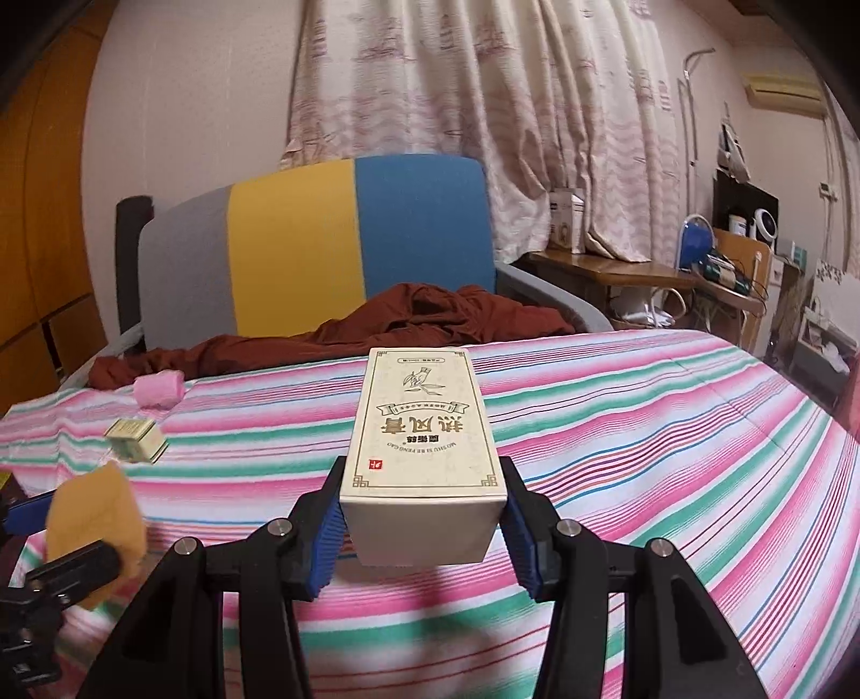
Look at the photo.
<question>How much jaw opening does the beige printed box at (422, 489) require in centimeters?</question>
<answer>5.2</answer>
<question>How far into the scene is the bedspread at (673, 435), counting from the camera in centimeters?</question>
<answer>22.8</answer>
